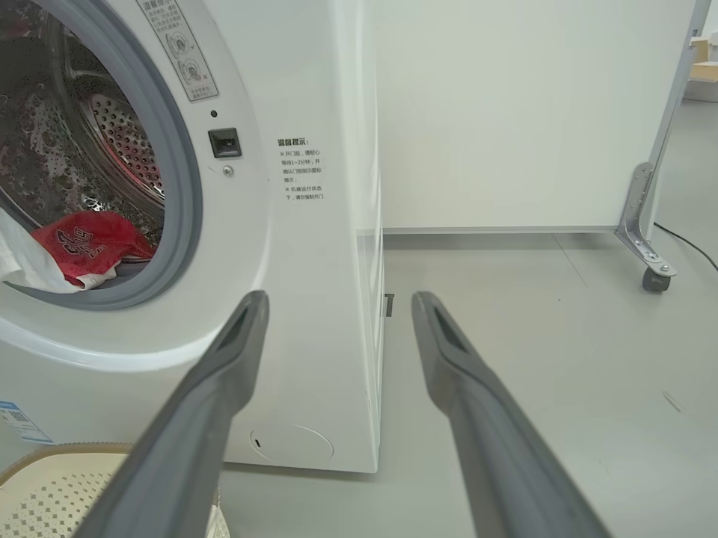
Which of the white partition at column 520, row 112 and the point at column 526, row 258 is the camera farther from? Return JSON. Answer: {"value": "point at column 526, row 258"}
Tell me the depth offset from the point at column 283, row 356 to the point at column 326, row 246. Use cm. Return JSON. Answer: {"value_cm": -7.2}
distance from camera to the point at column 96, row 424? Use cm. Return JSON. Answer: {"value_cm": 45.2}
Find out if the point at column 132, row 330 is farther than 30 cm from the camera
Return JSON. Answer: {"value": true}
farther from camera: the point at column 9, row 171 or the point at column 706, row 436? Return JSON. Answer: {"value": "point at column 706, row 436"}
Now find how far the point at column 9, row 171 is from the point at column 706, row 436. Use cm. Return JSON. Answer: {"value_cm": 96.5}
